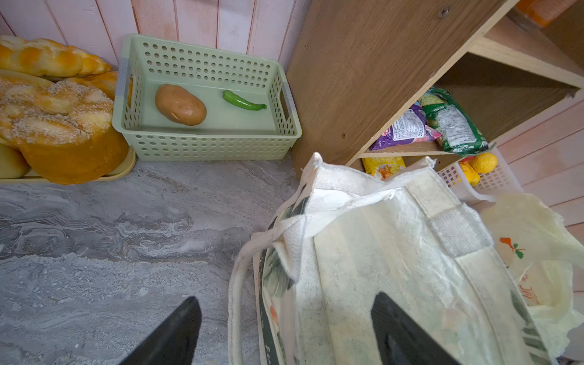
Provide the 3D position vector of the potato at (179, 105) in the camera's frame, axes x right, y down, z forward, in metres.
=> (-0.194, -0.141, 0.370)
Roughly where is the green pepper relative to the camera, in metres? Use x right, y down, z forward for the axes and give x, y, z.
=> (-0.125, -0.190, 0.453)
